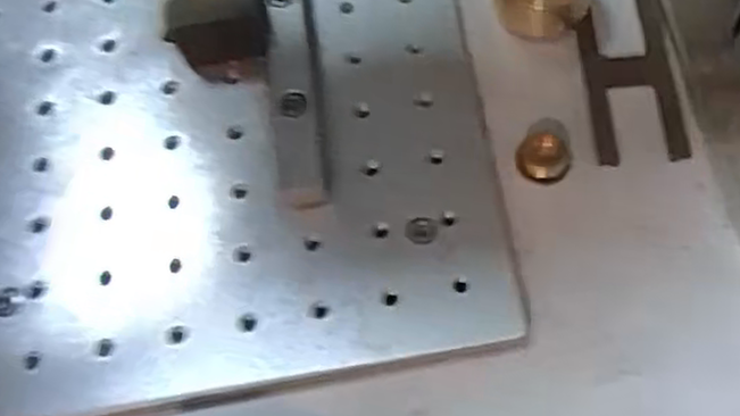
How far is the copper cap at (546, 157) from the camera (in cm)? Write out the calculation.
Endpoints: (515, 157), (571, 157)
Actual span: about 2.1 cm
Span in pixels = 571 - 515 = 56 px
Focal length: about 830 px
Distance from the camera = focal length * actual span / span in pixels = 830 * 2.1 / 56 = 31.1 cm
